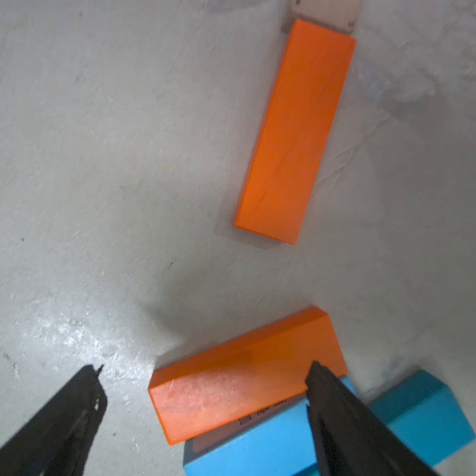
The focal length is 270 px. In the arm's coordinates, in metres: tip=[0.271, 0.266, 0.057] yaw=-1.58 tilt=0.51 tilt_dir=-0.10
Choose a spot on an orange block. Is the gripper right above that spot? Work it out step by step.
Orange block: pixel (246, 374)
Going straight down, the gripper lands at: (201, 349)
Offset right in the picture ≈ 0.021 m
Offset up in the picture ≈ -0.008 m
Picture right, in the arm's axes = (cos(yaw), sin(yaw)) = (cos(-1.58), sin(-1.58)) = (-0.009, -1.000)
Picture up, in the arm's axes = (-sin(yaw), cos(yaw)) = (1.000, -0.009)
Move = offset right × picture right + offset up × picture up = 0.021 × (-0.009, -1.000) + (-0.008) × (1.000, -0.009) = (-0.008, -0.021) m
Target = tip + move = (0.271, 0.266) + (-0.008, -0.021) = (0.263, 0.245) m
Length of the move = √((-0.008)² + (-0.021)²) = 0.022 m
Lined up (within 0.02 m)? 0.022 ≥ 0.02, so no
